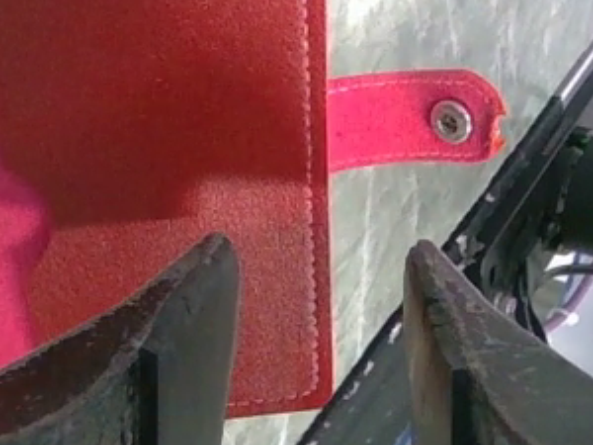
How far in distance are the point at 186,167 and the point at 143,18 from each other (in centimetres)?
2.8

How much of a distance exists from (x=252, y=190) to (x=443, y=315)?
63 millimetres

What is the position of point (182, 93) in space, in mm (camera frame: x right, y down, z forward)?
(-20, -23, 152)

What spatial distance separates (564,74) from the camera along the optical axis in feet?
1.451

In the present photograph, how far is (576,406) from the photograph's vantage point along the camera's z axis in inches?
3.05

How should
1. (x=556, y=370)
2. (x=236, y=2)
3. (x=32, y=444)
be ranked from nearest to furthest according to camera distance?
(x=32, y=444), (x=556, y=370), (x=236, y=2)

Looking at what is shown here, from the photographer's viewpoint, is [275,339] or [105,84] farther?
[275,339]

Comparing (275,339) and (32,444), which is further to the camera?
(275,339)

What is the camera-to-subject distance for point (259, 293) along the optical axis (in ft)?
0.561

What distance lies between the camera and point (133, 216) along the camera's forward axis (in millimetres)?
163

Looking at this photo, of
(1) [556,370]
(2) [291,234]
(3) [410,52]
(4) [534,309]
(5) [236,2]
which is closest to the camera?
(1) [556,370]

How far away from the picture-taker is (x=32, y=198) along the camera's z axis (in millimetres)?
161

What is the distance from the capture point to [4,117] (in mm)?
154

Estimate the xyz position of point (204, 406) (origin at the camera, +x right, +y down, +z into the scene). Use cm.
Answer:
(-1.2, 2.5, 12.2)

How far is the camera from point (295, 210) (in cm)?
16.4

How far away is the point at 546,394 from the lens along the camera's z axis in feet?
0.267

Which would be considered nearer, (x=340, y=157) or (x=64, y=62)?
(x=64, y=62)

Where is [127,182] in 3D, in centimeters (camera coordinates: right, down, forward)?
(-3.1, -0.8, 16.0)

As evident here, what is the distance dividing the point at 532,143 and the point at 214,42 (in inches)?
12.12

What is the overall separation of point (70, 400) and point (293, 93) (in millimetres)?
84

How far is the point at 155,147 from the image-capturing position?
15.7cm

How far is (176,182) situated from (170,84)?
0.063 ft

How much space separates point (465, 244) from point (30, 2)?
0.901 ft
